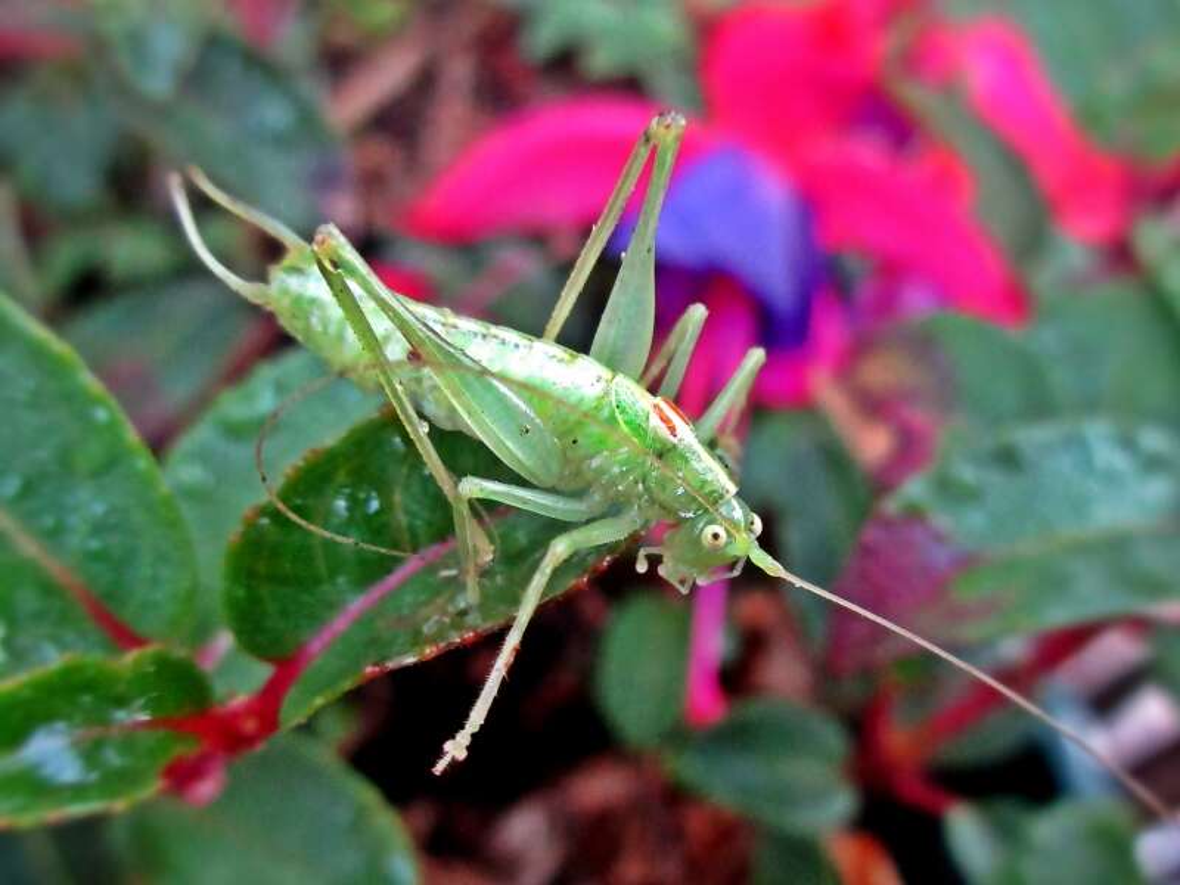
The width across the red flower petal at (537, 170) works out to 0.2 in.
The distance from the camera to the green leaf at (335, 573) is 2.0 in.
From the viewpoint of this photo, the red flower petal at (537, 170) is 2.9 in away.
